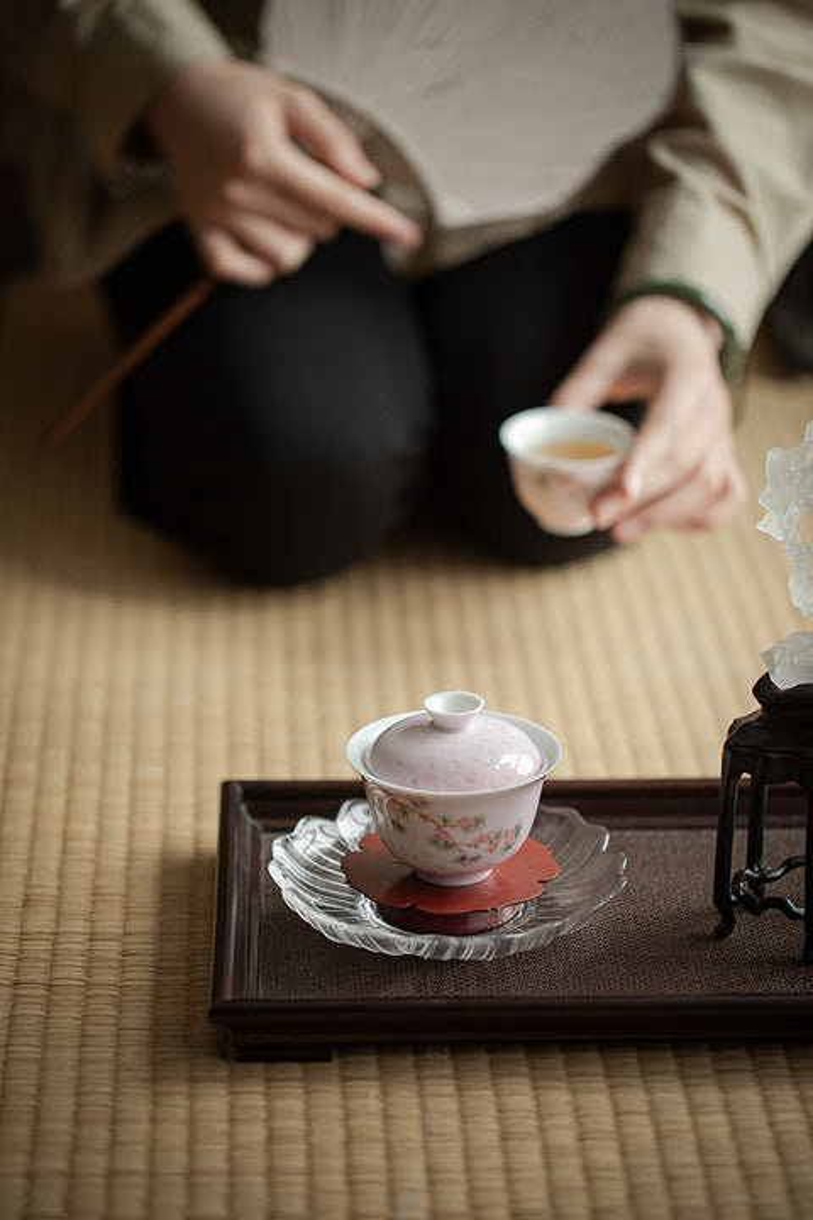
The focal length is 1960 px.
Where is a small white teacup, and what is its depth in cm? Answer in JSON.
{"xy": [564, 463], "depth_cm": 110.9}
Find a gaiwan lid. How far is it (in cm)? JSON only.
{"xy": [454, 748], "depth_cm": 83.1}
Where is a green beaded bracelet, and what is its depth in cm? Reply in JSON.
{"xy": [703, 304], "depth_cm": 118.4}
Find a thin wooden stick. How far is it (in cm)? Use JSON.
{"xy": [131, 360], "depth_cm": 127.3}
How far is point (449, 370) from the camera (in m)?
1.314
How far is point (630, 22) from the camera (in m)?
1.191
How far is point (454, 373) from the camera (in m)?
1.308
